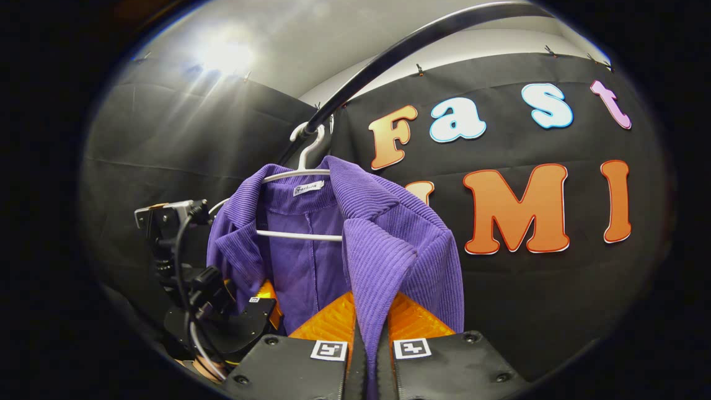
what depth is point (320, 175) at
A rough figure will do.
29 centimetres
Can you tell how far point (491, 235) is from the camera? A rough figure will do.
54 centimetres
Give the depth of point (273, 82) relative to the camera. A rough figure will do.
189 centimetres
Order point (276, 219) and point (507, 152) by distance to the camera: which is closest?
point (276, 219)
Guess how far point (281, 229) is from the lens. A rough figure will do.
30 centimetres
